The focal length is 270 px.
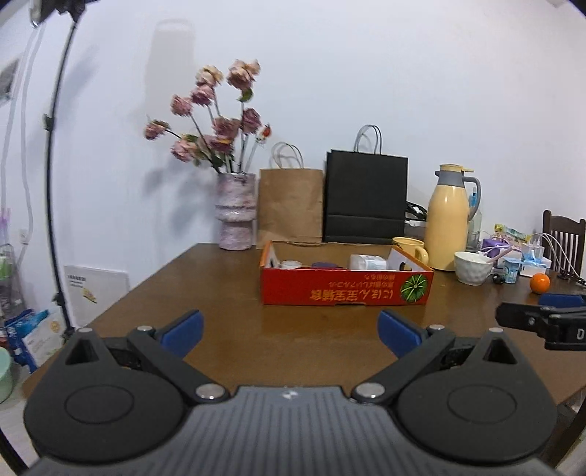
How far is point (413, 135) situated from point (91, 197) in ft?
4.25

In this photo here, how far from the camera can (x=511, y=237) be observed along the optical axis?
0.84 m

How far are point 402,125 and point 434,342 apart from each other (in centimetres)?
95.3

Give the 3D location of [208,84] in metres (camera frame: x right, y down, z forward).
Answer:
(-0.223, -0.431, 0.623)

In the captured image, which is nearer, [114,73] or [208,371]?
[208,371]

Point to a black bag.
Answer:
[366, 198]

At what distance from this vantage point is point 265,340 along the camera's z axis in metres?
0.37

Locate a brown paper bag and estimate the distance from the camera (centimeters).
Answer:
[289,205], 85.2 centimeters

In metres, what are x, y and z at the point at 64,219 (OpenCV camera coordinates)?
(-1.052, -0.113, 0.939)

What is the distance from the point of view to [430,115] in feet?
2.73

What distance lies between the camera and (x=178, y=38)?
77.7 centimetres

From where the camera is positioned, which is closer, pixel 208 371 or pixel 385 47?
pixel 208 371

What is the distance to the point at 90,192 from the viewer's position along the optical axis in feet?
3.00

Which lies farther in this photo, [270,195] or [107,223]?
[107,223]

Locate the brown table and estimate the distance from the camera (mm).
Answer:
(227, 344), 351 mm

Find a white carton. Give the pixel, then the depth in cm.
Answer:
(368,262), 62.8 cm

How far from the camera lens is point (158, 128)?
27.81 inches

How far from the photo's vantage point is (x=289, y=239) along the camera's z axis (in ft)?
2.81

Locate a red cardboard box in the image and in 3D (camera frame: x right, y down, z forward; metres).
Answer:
(344,289), at (0.093, 0.081, 0.471)

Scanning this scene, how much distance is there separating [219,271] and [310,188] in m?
0.39

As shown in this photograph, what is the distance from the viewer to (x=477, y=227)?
0.86 meters

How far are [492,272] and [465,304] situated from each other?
1.003ft
